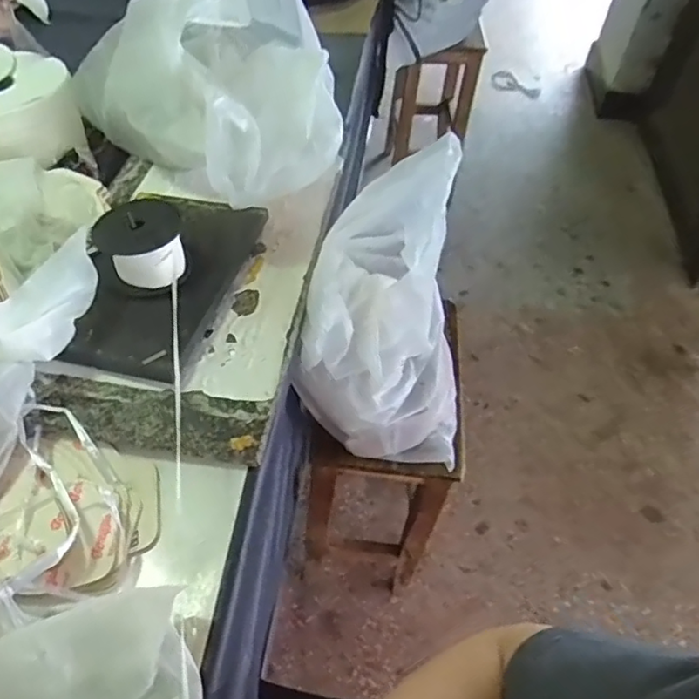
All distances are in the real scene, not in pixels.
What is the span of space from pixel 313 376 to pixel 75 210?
1.114ft

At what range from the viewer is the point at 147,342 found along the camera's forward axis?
58.2 centimetres

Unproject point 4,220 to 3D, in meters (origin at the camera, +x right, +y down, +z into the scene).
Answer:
(-0.391, -0.146, 0.645)

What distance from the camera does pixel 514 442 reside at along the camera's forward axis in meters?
1.490

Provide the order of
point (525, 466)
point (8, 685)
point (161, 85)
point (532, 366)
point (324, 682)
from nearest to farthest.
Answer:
1. point (8, 685)
2. point (161, 85)
3. point (324, 682)
4. point (525, 466)
5. point (532, 366)

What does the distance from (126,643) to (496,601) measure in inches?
38.84

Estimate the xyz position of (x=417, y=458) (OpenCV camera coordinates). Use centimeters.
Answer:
(9.0, 15.3, 82.5)

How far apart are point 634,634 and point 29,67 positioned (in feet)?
4.805

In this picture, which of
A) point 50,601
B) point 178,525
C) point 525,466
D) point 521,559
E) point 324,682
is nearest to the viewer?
point 50,601

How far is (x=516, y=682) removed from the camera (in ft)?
1.100

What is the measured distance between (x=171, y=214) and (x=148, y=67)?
232 mm

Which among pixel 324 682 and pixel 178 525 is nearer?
pixel 178 525

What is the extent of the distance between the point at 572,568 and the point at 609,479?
0.266m

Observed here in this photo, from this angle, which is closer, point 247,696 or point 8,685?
point 8,685

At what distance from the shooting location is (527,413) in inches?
61.50

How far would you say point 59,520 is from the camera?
1.496ft

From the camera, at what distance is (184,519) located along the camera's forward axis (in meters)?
0.501

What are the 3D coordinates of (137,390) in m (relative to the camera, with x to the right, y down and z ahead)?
(-0.209, 0.040, 0.562)

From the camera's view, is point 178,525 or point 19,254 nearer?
point 178,525

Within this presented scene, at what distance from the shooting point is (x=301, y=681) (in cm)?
105.7

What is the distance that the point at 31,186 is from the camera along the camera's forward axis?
2.150 ft

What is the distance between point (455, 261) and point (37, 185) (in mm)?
1345

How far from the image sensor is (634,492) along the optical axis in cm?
146.2
